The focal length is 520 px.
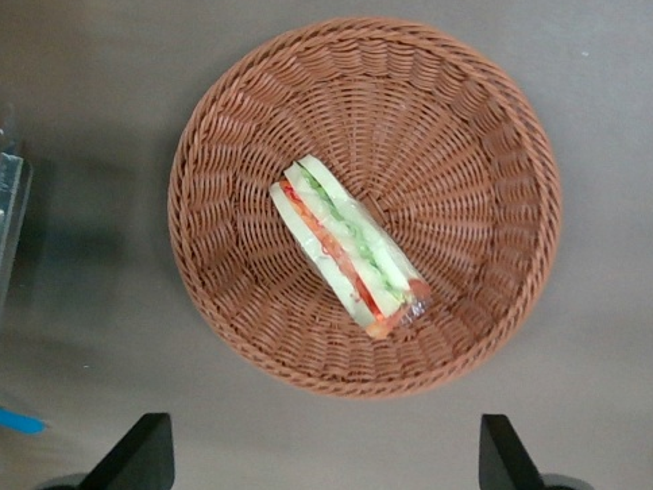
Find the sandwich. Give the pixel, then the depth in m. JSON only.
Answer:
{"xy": [350, 249], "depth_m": 0.354}

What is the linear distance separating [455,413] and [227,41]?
38.5 cm

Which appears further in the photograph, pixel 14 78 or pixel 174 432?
pixel 174 432

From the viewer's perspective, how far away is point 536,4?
387mm

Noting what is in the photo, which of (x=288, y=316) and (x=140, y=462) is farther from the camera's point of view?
(x=288, y=316)

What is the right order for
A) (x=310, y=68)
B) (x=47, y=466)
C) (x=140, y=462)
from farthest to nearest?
(x=47, y=466) > (x=310, y=68) > (x=140, y=462)

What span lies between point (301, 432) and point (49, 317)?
0.843 ft

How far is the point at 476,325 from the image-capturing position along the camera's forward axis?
16.57 inches

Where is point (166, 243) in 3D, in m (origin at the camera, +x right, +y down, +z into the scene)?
(-0.138, -0.001, 0.467)

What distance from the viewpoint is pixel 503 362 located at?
1.547 ft

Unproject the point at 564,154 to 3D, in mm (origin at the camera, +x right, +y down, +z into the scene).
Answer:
(195, -74, 415)

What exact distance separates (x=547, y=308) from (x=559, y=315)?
0.044ft

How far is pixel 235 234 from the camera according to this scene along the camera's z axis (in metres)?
0.447

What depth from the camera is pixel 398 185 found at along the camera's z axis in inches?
16.48

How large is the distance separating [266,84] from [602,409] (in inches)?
16.62

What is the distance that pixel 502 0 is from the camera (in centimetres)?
38.9

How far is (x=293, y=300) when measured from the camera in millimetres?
457

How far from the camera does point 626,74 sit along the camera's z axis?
0.394 metres

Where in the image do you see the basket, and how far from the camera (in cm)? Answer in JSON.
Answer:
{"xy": [211, 166], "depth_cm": 40.8}
